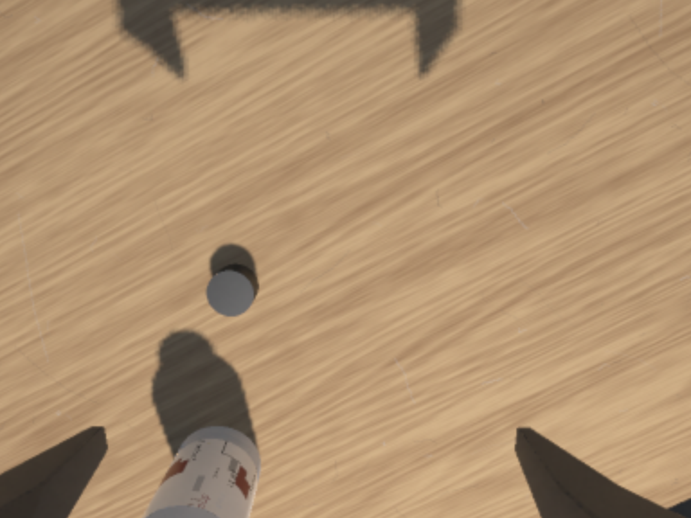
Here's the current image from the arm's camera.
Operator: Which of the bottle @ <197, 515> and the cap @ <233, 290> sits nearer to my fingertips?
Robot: the bottle
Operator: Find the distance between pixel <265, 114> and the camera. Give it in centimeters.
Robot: 28.0 centimetres
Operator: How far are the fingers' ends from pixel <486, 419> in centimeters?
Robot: 21.3 centimetres
